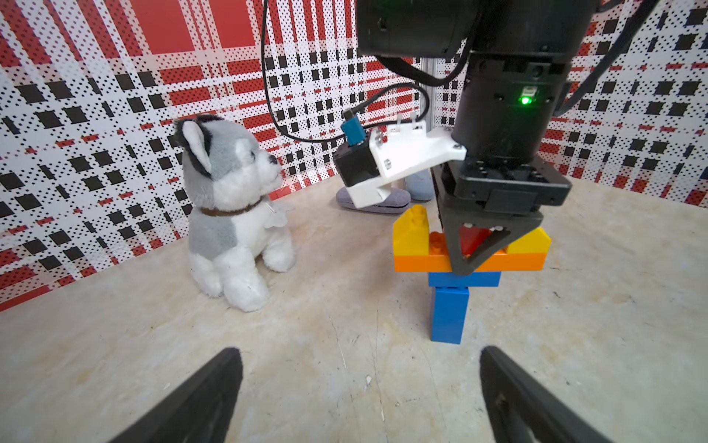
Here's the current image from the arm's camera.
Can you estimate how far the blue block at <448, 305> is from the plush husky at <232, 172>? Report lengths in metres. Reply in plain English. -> From the plush husky at <232, 172> to the blue block at <448, 305> it is 0.275 m.
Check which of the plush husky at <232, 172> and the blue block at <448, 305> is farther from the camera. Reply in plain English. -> Of the plush husky at <232, 172> and the blue block at <448, 305>, the more distant from the viewpoint is the plush husky.
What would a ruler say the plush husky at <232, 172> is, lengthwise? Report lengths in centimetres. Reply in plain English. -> Taking its longest dimension, the plush husky at <232, 172> measures about 23.2 cm.
